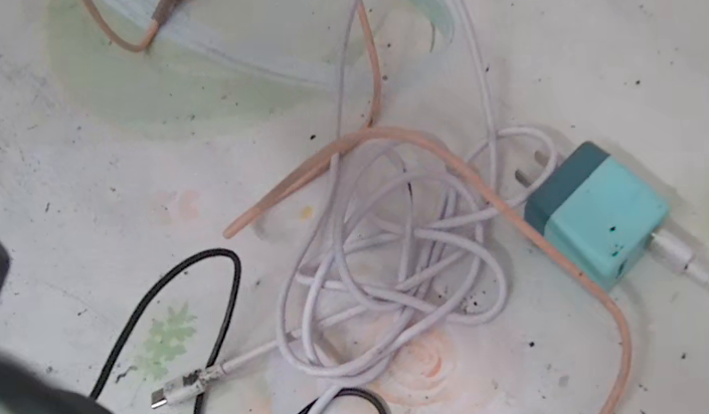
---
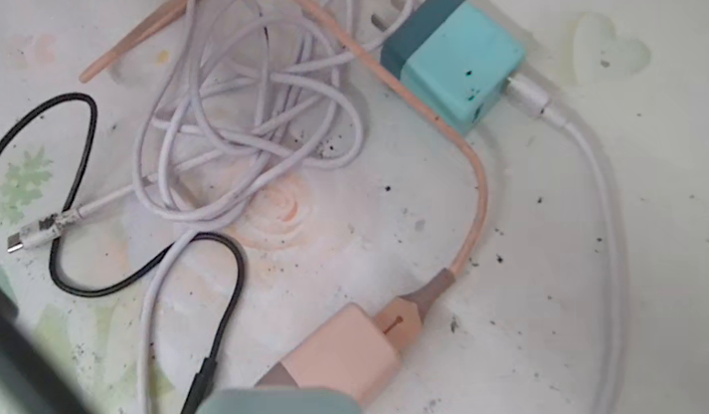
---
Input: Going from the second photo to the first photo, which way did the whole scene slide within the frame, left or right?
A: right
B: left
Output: A
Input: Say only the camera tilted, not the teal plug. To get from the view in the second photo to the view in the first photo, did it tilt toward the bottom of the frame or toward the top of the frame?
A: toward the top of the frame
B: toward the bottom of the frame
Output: A
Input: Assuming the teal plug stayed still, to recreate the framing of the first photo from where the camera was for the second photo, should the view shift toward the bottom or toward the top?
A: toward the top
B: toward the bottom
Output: A
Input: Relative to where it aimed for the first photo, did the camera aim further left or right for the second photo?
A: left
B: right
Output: B
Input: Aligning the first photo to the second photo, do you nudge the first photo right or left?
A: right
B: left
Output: B
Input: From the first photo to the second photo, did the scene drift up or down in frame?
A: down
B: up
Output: B
